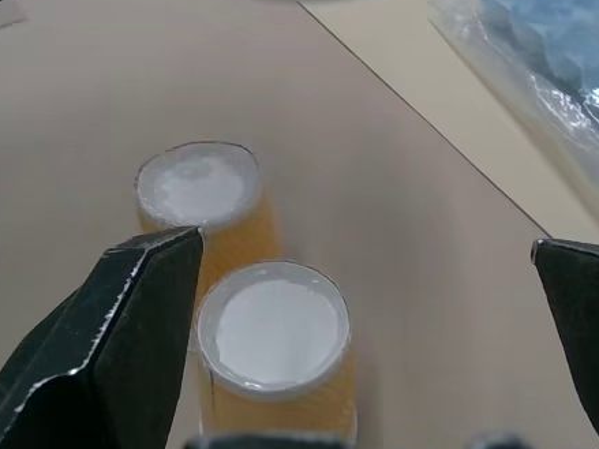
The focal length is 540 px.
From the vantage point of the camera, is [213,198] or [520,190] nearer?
[213,198]

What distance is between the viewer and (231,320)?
0.609ft

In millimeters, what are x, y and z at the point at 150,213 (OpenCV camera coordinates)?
(-59, -4, 220)

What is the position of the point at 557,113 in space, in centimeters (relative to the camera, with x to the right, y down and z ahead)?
(18.3, -7.9, 36.9)

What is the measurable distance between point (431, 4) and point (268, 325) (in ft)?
1.456

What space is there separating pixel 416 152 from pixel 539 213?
0.095 metres

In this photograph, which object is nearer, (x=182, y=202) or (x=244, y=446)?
(x=244, y=446)

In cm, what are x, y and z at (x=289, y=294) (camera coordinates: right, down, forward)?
(-0.3, 2.5, 19.4)

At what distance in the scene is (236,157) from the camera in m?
0.242

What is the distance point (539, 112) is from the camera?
1.264 ft

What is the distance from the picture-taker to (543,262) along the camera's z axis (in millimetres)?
94

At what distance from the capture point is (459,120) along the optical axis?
16.03 inches

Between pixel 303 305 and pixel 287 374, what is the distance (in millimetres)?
27

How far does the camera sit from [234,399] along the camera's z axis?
0.178 meters

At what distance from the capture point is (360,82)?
0.445 metres

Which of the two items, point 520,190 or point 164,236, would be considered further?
point 520,190

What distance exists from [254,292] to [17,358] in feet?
0.441

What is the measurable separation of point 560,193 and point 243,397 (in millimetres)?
268

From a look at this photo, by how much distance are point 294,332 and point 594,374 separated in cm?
11.6

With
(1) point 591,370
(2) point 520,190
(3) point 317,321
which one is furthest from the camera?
(2) point 520,190

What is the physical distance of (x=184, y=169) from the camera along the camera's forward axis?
0.774 ft

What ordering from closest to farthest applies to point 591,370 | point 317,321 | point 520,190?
point 591,370 < point 317,321 < point 520,190

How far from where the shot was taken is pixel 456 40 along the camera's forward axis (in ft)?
1.541
